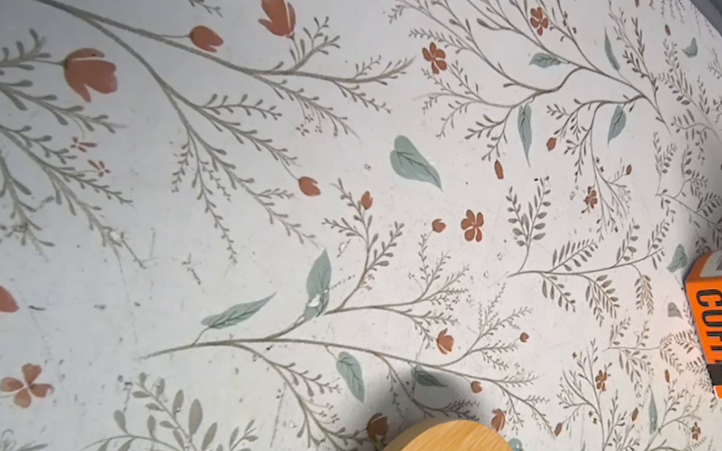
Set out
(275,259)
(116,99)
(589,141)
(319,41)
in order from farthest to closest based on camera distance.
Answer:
(589,141), (319,41), (275,259), (116,99)

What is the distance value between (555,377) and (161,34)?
253 millimetres

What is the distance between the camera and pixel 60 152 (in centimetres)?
22.3

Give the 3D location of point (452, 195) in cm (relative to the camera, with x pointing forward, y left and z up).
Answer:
(30.5, -5.0, 1.4)

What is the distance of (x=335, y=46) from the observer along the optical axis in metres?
0.279

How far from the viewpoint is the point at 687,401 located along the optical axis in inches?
15.98

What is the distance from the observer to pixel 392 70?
0.293 m

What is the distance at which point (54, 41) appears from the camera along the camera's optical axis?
0.227m

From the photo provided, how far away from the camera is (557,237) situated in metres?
0.344

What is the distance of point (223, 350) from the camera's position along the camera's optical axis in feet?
0.783

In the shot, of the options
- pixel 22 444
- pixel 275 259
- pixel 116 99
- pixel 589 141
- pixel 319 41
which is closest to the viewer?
pixel 22 444

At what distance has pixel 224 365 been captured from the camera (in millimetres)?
238

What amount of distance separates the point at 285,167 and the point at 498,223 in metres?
0.122

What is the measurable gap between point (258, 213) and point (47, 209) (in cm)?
6.7

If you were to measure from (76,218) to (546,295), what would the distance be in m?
0.233

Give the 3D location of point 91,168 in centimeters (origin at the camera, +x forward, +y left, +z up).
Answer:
(22.6, 8.5, 1.6)

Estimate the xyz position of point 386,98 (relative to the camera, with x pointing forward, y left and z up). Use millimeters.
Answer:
(290, -16, 55)

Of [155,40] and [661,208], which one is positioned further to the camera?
[661,208]

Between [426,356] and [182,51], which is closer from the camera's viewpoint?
[182,51]

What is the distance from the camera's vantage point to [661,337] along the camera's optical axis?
395 mm

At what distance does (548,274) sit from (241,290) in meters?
0.183

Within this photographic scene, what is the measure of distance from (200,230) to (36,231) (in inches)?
1.90

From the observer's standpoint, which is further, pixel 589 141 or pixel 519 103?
pixel 589 141
